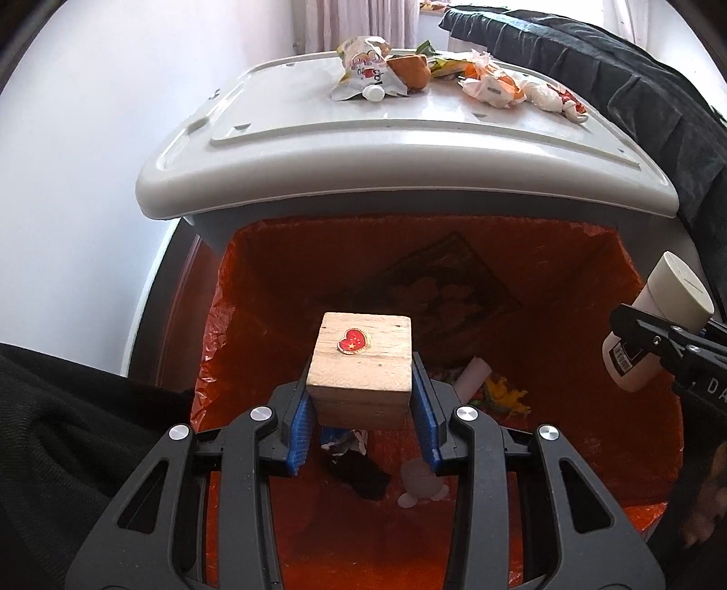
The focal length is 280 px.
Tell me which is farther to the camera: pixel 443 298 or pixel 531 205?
pixel 443 298

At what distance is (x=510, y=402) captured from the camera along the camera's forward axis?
0.374 metres

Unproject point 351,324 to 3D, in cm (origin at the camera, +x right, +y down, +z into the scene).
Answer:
(-0.5, 1.0, 10.5)

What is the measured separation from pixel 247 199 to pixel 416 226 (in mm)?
124

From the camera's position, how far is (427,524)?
299mm

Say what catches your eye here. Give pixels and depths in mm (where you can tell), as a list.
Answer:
- orange-lined bin (598, 431)
- wooden block (363, 363): 93 mm

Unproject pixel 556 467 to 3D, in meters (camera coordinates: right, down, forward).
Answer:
(0.049, 0.044, 0.049)

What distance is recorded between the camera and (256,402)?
18.0 centimetres

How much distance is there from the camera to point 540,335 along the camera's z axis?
0.321 m

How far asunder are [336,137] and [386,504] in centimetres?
44.2

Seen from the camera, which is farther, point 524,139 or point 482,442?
point 524,139

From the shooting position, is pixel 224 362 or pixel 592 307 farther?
pixel 592 307

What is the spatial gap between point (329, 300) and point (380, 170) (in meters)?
0.144

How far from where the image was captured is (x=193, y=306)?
530 mm

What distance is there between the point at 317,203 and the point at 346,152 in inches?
1.80

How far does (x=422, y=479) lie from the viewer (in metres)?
0.331

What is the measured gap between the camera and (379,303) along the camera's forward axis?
0.278 m

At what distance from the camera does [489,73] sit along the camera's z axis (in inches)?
7.78
